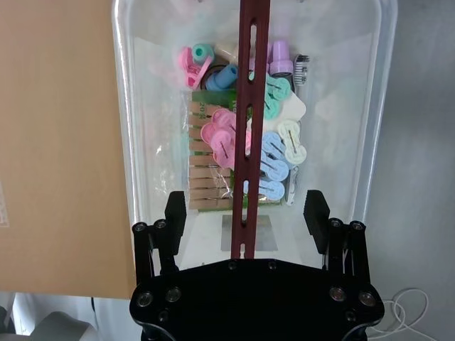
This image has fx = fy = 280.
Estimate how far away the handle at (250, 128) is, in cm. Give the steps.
Actual span ≈ 1.8 cm
Endpoints: (235, 128), (262, 129)
Apparent span = √((262 - 235)² + (129 - 128)²) = 27 px
Depth = focal length × actual span / apparent span = 280 × 1.8 / 27 = 18.7 cm
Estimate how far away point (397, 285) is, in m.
1.119
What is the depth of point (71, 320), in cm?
54.1
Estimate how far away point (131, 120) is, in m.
0.218
